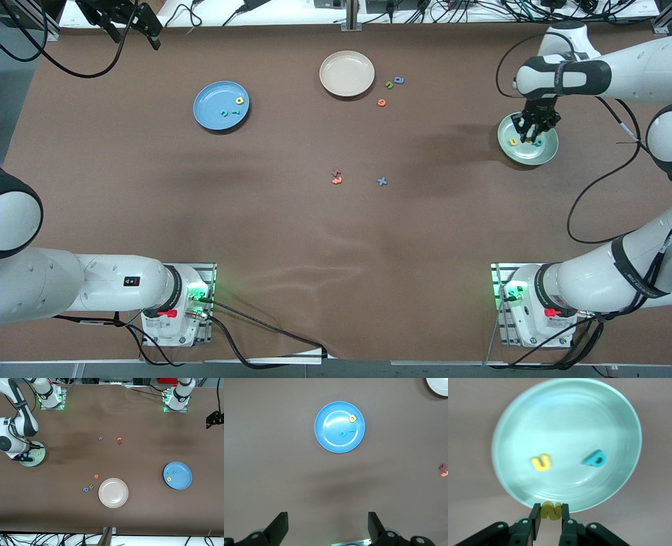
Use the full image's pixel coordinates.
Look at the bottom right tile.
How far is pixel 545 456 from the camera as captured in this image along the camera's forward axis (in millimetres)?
196

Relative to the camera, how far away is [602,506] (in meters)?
0.27

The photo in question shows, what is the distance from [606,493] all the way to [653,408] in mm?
145

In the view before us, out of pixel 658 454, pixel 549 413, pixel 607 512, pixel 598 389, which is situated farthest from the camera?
pixel 607 512

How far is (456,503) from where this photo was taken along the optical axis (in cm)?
22.1

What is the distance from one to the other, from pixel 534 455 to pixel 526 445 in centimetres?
1.8

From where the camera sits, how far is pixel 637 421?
0.546 ft

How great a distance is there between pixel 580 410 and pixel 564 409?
0.02 metres

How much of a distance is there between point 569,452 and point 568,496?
0.08 metres

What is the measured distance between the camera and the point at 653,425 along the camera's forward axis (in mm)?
200

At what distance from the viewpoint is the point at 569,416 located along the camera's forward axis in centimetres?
17.5

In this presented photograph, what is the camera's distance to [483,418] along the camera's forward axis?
0.546 feet

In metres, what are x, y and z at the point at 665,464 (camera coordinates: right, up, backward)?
(0.184, -0.003, -0.237)

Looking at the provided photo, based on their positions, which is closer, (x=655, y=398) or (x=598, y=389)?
(x=598, y=389)

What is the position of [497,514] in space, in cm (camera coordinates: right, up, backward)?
(-11.5, -9.6, -24.6)

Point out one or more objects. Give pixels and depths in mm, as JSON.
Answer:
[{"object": "round mint-green plate", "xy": [616, 420], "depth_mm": 180}]

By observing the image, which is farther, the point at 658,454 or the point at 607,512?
the point at 607,512

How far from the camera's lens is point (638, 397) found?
17.9 centimetres
